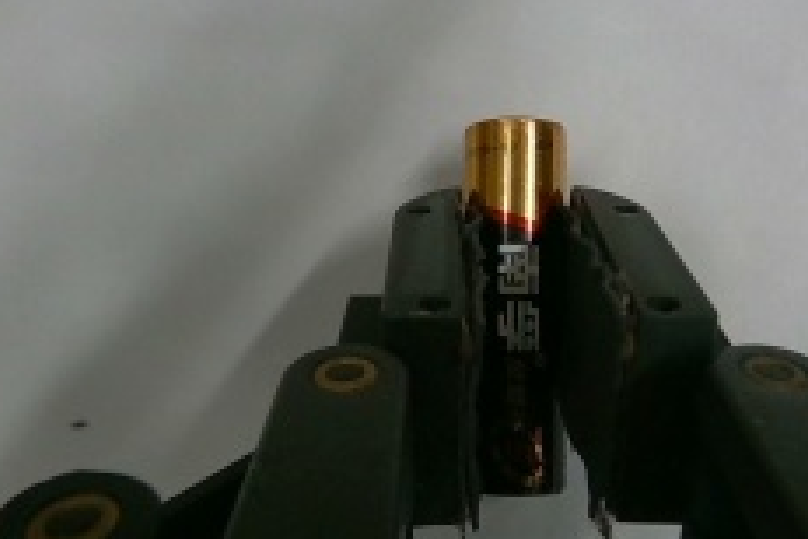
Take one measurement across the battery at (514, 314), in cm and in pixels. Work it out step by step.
Real span ≈ 4.4 cm
Edge pixels: (514, 117), (514, 495)
Apparent span = 495 - 117 = 378 px
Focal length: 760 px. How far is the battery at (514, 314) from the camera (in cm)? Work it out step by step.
Depth = focal length * real span / apparent span = 760 * 4.4 / 378 = 8.8 cm
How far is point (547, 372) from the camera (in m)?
0.088
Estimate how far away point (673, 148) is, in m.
0.121
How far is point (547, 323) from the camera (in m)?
0.091
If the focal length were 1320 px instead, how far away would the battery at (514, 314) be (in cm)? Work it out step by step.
Depth = focal length * real span / apparent span = 1320 * 4.4 / 378 = 15.4 cm
